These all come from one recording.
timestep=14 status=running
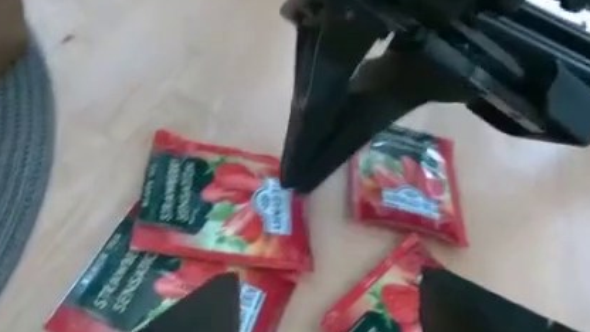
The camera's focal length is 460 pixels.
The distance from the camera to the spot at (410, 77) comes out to 6.7 in.
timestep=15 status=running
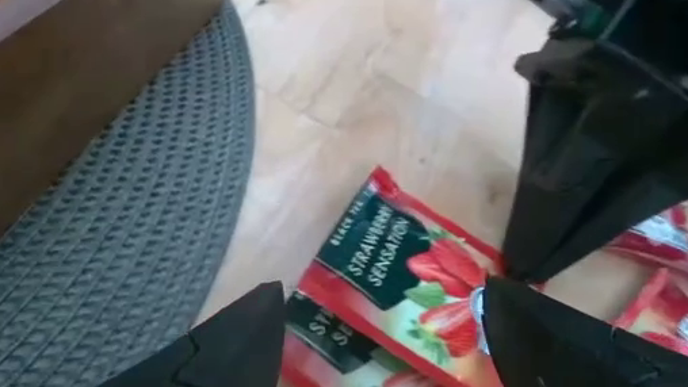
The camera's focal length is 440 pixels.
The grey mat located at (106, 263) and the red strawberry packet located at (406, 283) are 3.4 in apart.
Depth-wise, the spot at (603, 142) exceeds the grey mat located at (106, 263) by 0.8 in.
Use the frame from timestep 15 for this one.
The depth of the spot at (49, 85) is 4.2 in.
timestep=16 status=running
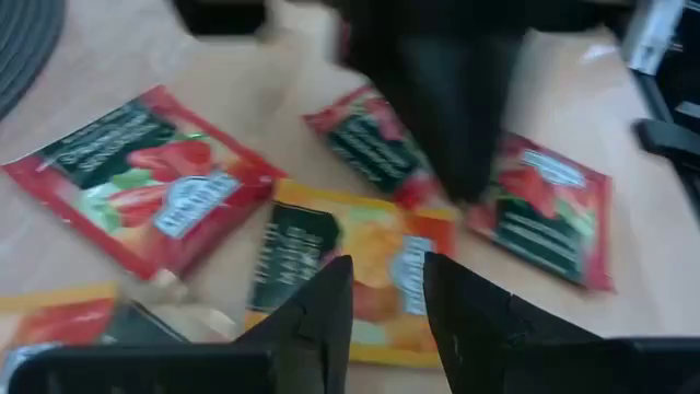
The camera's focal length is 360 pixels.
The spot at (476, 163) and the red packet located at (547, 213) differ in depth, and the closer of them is the spot at (476, 163).
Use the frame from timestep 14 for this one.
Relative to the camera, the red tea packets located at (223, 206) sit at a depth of 7.8 in.
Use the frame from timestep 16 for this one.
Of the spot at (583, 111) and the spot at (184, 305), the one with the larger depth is the spot at (583, 111).
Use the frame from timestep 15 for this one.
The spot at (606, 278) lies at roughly 6.7 in from the camera.
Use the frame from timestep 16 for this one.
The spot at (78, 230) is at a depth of 4.7 in.
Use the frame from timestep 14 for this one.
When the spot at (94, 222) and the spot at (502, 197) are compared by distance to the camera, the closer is the spot at (94, 222).
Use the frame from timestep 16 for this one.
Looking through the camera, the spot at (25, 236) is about 4.5 in away.
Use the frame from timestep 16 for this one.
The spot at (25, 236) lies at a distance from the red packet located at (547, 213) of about 8.0 in.
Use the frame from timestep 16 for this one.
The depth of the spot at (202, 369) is 1.4 in.
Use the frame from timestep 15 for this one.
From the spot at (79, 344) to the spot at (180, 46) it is 4.3 in.
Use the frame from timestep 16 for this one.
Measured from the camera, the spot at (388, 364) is 4.6 in away.
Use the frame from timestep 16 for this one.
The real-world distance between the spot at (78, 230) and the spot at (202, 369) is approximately 4.5 in.
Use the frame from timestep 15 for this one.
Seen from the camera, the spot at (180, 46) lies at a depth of 6.5 in.
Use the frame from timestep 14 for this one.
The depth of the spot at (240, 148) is 9.1 in.
